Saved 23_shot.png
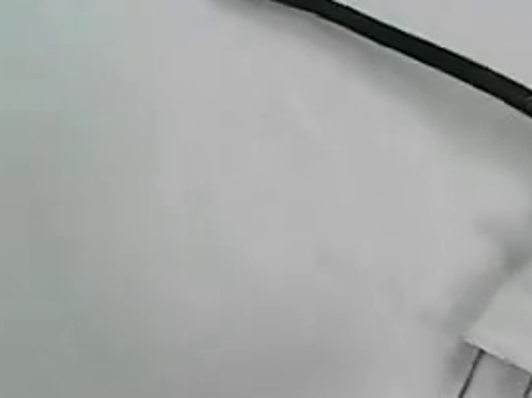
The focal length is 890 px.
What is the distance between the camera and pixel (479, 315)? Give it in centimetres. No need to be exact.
approximately 21 cm

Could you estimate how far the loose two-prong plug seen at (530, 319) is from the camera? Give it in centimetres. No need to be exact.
approximately 21 cm

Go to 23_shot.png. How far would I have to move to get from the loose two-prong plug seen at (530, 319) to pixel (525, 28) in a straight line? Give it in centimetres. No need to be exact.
approximately 7 cm

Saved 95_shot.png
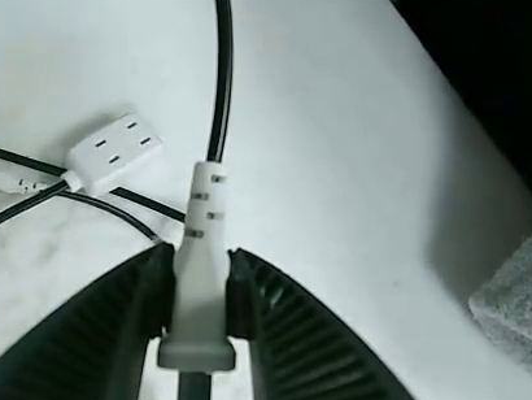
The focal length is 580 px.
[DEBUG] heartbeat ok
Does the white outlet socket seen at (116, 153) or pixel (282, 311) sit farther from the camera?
the white outlet socket seen at (116, 153)

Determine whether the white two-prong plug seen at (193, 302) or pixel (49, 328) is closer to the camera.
pixel (49, 328)

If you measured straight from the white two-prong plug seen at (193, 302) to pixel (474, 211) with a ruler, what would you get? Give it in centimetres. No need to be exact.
approximately 34 cm

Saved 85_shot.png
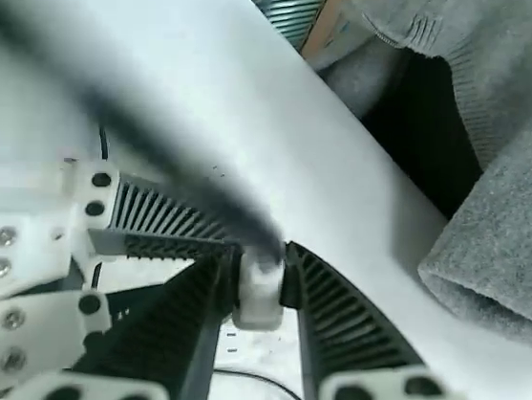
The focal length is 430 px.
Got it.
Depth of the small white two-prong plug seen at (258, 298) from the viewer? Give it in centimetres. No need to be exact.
approximately 12 cm

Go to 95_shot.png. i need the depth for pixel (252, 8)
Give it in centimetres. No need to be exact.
approximately 41 cm

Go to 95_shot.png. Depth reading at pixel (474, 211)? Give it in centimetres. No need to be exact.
approximately 43 cm

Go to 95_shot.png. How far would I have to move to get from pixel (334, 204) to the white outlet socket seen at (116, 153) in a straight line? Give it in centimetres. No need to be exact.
approximately 15 cm

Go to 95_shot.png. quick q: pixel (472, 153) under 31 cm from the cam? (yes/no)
no

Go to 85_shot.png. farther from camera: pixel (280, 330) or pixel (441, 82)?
pixel (441, 82)

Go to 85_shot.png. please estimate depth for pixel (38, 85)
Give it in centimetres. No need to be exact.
approximately 41 cm

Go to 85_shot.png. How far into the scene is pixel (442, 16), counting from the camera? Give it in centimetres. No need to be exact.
approximately 40 cm

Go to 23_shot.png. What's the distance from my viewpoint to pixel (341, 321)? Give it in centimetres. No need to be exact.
approximately 23 cm

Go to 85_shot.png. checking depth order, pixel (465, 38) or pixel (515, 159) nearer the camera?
pixel (515, 159)

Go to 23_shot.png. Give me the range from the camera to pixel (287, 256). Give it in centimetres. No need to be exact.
approximately 24 cm

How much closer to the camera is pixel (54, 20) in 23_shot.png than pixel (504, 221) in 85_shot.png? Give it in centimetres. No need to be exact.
8 cm

